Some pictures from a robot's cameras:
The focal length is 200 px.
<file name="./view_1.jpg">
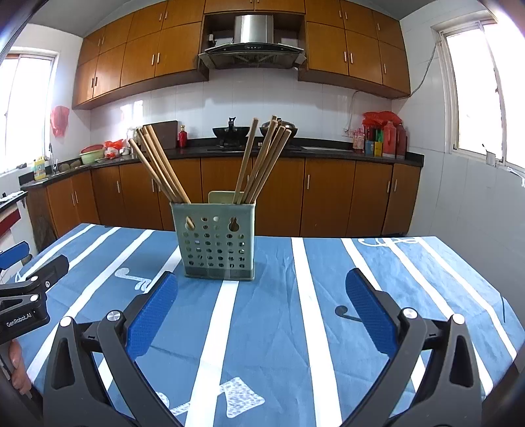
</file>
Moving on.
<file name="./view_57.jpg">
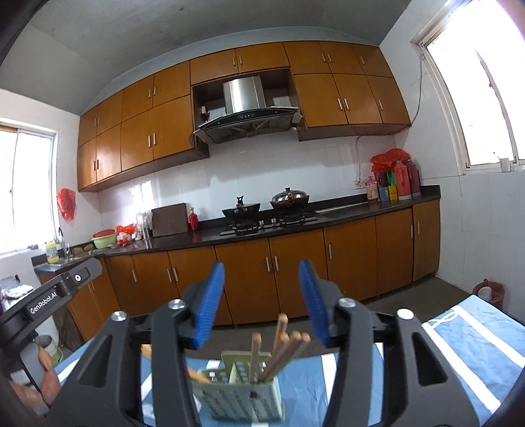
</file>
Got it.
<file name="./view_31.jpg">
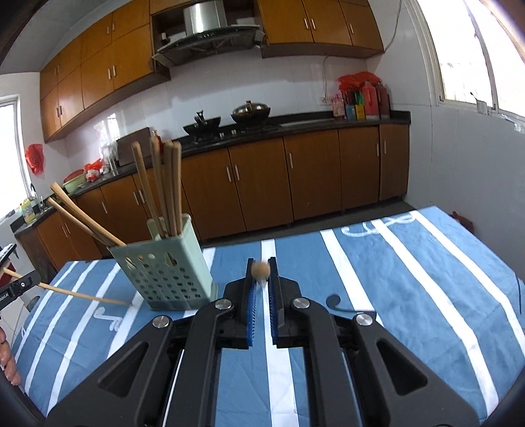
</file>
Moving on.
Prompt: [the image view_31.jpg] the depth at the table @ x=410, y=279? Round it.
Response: 10 in

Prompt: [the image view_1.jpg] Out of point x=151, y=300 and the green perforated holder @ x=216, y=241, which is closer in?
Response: point x=151, y=300

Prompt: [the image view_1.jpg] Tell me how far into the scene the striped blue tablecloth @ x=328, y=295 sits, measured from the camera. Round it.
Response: 12 in

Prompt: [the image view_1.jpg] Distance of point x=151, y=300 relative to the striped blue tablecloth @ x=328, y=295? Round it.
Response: 12 in

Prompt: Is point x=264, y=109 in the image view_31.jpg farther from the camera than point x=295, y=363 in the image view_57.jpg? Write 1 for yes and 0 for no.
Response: 1

